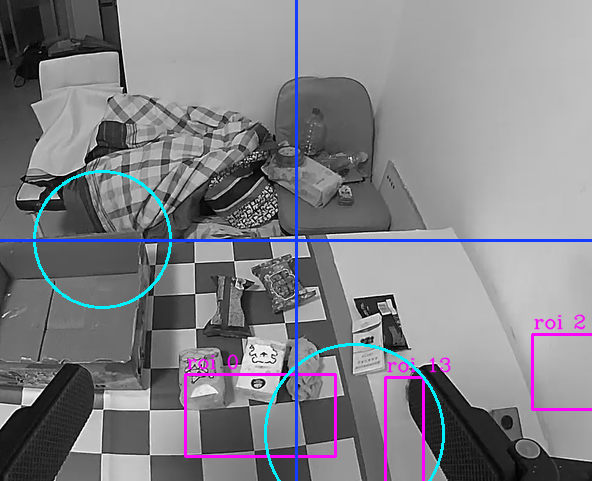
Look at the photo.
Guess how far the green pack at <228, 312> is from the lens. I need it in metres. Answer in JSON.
{"result_m": 0.618}
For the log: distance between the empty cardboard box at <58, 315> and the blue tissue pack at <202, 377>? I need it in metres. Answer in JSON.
{"result_m": 0.309}
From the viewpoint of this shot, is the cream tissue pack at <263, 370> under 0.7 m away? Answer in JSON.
{"result": true}
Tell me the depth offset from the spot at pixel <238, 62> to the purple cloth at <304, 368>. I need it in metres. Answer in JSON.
{"result_m": -0.683}
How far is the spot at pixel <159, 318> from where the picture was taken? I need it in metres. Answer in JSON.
{"result_m": 0.632}
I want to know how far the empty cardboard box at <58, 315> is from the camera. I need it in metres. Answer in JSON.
{"result_m": 0.589}
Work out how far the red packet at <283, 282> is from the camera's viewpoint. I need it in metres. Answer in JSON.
{"result_m": 0.688}
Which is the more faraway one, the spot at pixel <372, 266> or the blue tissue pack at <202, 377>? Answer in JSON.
{"result": "spot at pixel <372, 266>"}
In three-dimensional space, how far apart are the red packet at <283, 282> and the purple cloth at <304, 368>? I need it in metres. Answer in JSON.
{"result_m": 0.178}
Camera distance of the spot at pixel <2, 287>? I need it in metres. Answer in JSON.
{"result_m": 0.585}
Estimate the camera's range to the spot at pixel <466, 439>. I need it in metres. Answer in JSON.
{"result_m": 0.079}
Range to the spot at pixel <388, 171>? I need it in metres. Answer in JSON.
{"result_m": 1.366}
